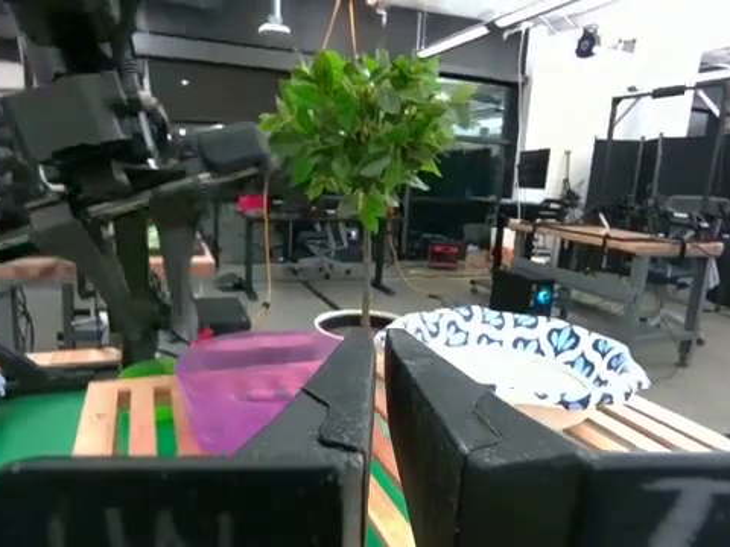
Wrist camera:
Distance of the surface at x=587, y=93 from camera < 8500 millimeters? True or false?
True.
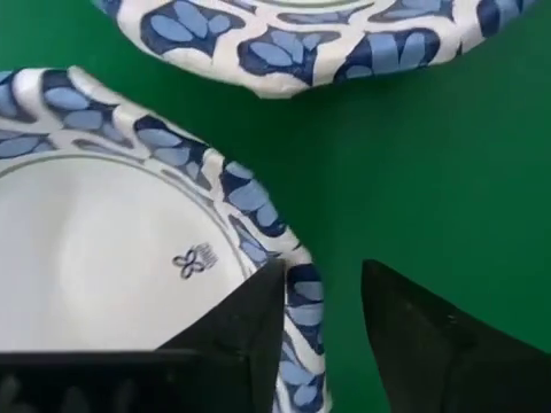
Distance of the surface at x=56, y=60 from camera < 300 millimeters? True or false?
True.
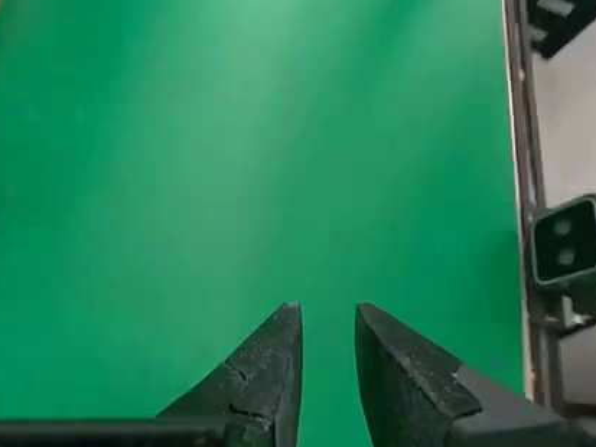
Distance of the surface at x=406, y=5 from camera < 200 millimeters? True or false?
False.
